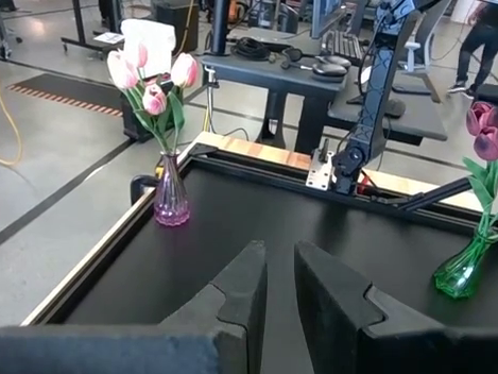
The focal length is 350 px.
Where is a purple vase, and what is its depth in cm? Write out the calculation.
Pixel: (170, 205)
Endpoints: (156, 189), (185, 189)
Apparent size = 185 - 156 = 29 px
Real size: about 5.2 cm
Distance = focal length * real size / apparent size = 350 * 5.2 / 29 = 62.8 cm
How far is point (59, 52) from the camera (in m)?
3.982
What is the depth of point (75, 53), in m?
4.004
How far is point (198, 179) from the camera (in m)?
0.792
